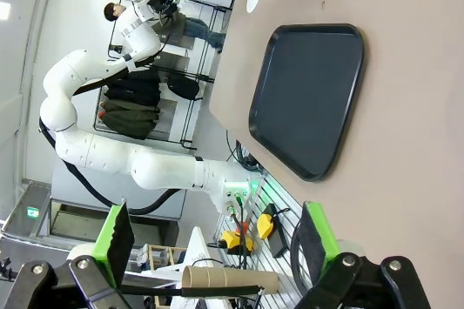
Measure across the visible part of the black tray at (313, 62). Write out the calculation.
Real span ≈ 26.5 cm
Opposite edges: (285, 164), (323, 24)
Apparent span = √((323 − 285)² + (164 − 24)²) = 145 px
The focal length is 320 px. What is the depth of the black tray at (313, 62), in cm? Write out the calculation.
Distance = focal length × real span ÷ apparent span = 320 × 26.5 ÷ 145 = 58.5 cm
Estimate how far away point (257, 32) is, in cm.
84.6
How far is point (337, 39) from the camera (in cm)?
49.4
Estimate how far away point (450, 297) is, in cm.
21.1
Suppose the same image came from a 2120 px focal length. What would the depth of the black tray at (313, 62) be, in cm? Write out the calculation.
Distance = focal length × real span ÷ apparent span = 2120 × 26.5 ÷ 145 = 387.4 cm
